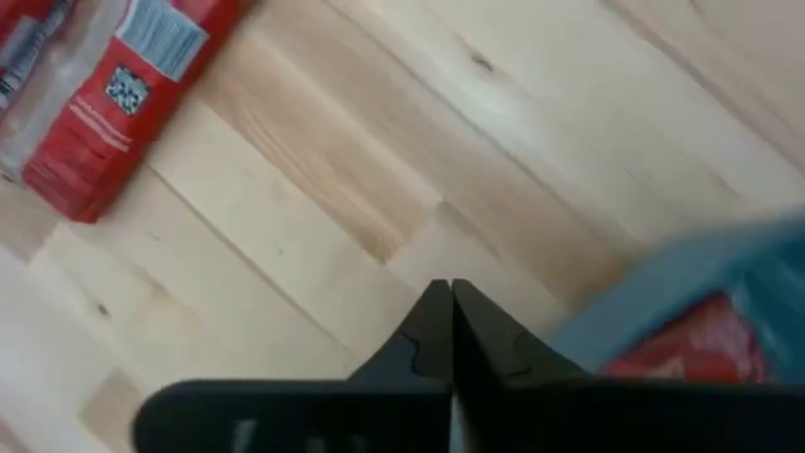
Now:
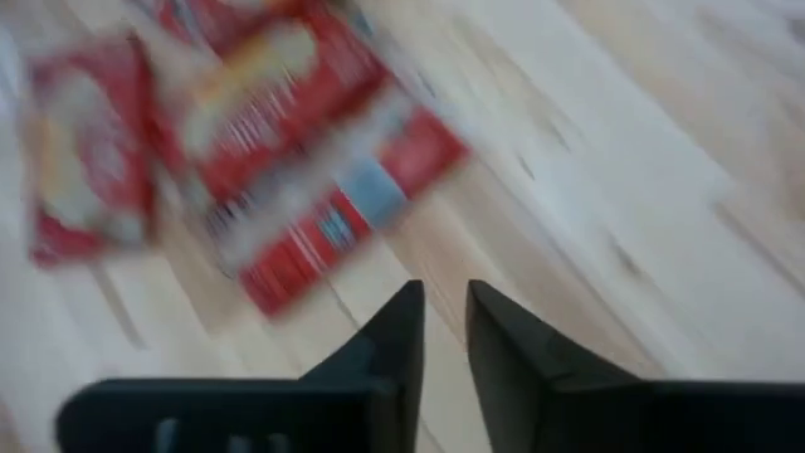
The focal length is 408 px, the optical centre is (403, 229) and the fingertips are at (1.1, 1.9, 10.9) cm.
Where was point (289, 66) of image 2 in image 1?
out of view
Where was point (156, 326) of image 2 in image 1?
out of view
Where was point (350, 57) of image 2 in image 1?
out of view
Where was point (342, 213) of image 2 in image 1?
[132, 72]
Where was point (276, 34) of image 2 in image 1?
out of view
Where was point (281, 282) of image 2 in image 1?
[79, 174]
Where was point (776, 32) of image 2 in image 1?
out of view
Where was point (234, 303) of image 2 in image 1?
[35, 215]
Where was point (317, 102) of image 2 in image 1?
out of view
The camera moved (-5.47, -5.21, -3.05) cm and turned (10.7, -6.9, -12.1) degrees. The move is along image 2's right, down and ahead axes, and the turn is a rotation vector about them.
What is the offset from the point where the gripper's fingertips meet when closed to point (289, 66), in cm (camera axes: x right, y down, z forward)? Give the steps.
Same point in image 1: out of view, so can't triangulate
Depth ≈ 28.3 cm
Right of the camera = (x - centre x) * depth / focal length = (289 - 403) * 28.3 / 408 = -7.9 cm
Down from the camera = (y - centre y) * depth / focal length = (66 - 229) * 28.3 / 408 = -11.3 cm
Offset = (right, down, depth) - fingertips = (-7.9, -11.3, 28.3) - (1.1, 1.9, 10.9) = (-9.0, -13.2, 17.4) cm
Would closing now pinch that exact spot? no
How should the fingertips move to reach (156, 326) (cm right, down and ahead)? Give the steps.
Same point in image 1: out of view, so can't triangulate
Depth ≈ 27.8 cm
Right of the camera ≈ -17.0 cm
Down from the camera ≈ 6.7 cm
Offset = (right, down, depth) - fingertips = (-17.0, 6.7, 27.8) - (1.1, 1.9, 10.9) = (-18.1, 4.8, 16.9) cm
Would closing now pinch that exact spot? no
